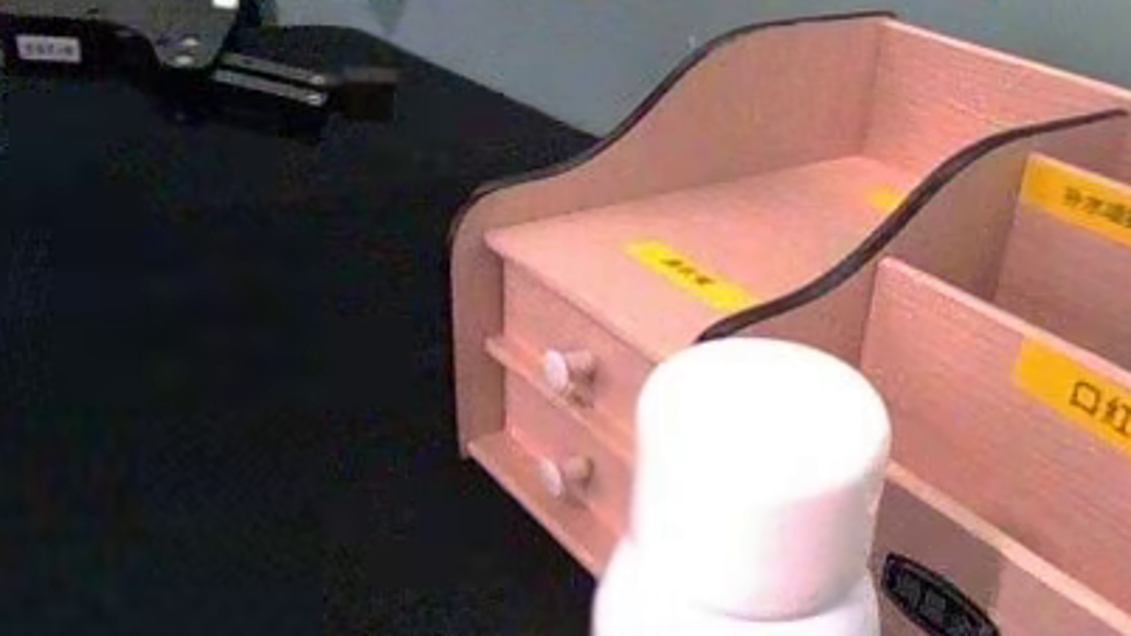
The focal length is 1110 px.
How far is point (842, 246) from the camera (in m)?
0.362
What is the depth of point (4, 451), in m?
0.368
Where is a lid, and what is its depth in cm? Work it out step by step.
Pixel: (761, 431)
Opposite edges: (750, 614), (768, 342)
Size in the image = √((768 − 750)² + (614 − 342)²) = 273 px
Actual size ≈ 3.9 cm
Distance from the camera = focal length × actual size / size in the image = 1110 × 3.9 / 273 = 15.9 cm
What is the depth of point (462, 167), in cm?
64.0
